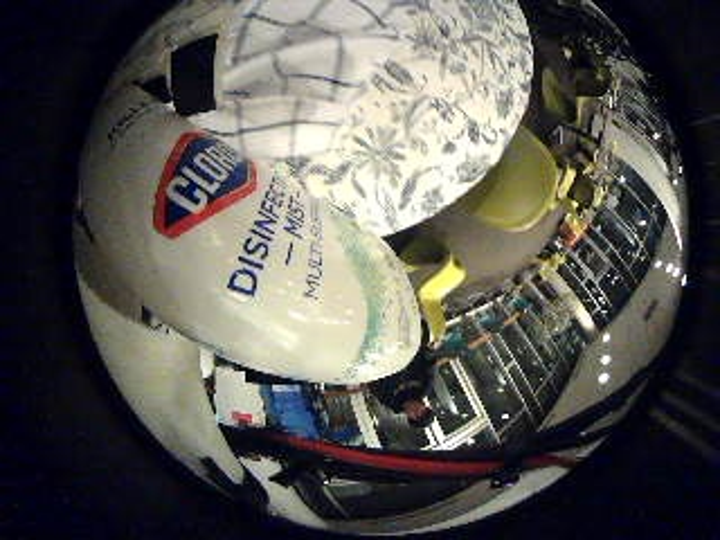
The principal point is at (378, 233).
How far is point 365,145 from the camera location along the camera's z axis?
275 mm

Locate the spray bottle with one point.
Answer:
[237, 237]

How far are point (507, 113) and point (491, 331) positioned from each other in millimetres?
4205

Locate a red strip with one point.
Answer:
(406,462)

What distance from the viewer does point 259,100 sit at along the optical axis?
105 mm

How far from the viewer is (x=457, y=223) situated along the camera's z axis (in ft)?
6.262

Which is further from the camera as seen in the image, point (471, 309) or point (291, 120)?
point (471, 309)

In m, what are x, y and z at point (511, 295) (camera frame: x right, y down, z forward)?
(3.073, 1.624, 3.198)

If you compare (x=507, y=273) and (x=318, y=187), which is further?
(x=507, y=273)

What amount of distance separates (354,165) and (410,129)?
122 mm

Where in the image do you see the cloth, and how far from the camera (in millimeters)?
(417, 102), 250 millimeters

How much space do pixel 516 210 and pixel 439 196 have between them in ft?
1.547

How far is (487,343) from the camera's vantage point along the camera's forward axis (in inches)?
121.12

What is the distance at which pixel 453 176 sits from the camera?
37.2cm

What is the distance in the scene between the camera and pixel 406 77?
0.219 meters

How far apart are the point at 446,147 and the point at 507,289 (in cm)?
453.3

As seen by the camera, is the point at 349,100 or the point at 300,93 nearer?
the point at 300,93

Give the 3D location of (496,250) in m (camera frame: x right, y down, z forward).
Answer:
(2.018, 0.417, 2.628)

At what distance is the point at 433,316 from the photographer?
148.9 cm

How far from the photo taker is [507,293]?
10.756 ft
